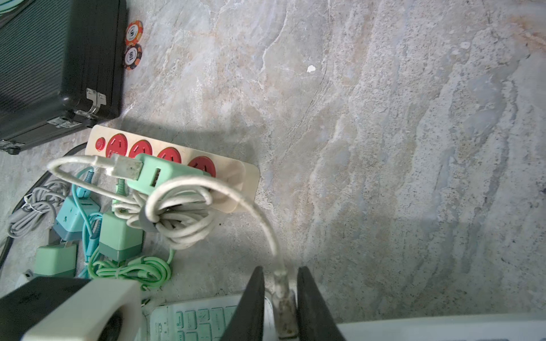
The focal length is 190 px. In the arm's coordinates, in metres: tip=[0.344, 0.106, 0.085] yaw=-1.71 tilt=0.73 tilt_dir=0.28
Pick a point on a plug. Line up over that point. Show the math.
Plug: pixel (283, 306)
Where the gripper would land: (278, 277)
Error right in the picture ≈ 0.008 m
Error up in the picture ≈ -0.005 m
Picture right, in the arm's axes = (cos(yaw), sin(yaw)) = (cos(-1.71), sin(-1.71)) = (-0.139, -0.990)
Picture up, in the arm's axes = (-sin(yaw), cos(yaw)) = (0.990, -0.139)
Move = error right × picture right + error up × picture up = 0.008 × (-0.139, -0.990) + (-0.005) × (0.990, -0.139) = (-0.006, -0.007) m
Goal = tip + move = (0.344, 0.106) + (-0.006, -0.007) = (0.338, 0.099) m
Length of the move = √((-0.006)² + (-0.007)²) = 0.009 m
Lined up to begin with (within 0.02 m)? 0.009 < 0.02, so yes
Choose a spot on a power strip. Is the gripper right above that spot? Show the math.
Power strip: pixel (242, 176)
Where the gripper would land: (278, 277)
Error right in the picture ≈ -0.055 m
Error up in the picture ≈ 0.058 m
Picture right, in the arm's axes = (cos(yaw), sin(yaw)) = (cos(-1.71), sin(-1.71)) = (-0.139, -0.990)
Picture up, in the arm's axes = (-sin(yaw), cos(yaw)) = (0.990, -0.139)
Move = error right × picture right + error up × picture up = -0.055 × (-0.139, -0.990) + 0.058 × (0.990, -0.139) = (0.065, 0.046) m
Goal = tip + move = (0.344, 0.106) + (0.065, 0.046) = (0.409, 0.152) m
Length of the move = √(0.065² + 0.046²) = 0.080 m
Lined up (within 0.02 m)? 0.080 ≥ 0.02, so no
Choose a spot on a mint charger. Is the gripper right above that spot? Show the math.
Mint charger: pixel (159, 174)
Where the gripper would land: (278, 277)
Error right in the picture ≈ -0.095 m
Error up in the picture ≈ 0.053 m
Picture right, in the arm's axes = (cos(yaw), sin(yaw)) = (cos(-1.71), sin(-1.71)) = (-0.139, -0.990)
Picture up, in the arm's axes = (-sin(yaw), cos(yaw)) = (0.990, -0.139)
Move = error right × picture right + error up × picture up = -0.095 × (-0.139, -0.990) + 0.053 × (0.990, -0.139) = (0.066, 0.087) m
Goal = tip + move = (0.344, 0.106) + (0.066, 0.087) = (0.410, 0.193) m
Length of the move = √(0.066² + 0.087²) = 0.109 m
Lined up (within 0.02 m)? 0.109 ≥ 0.02, so no
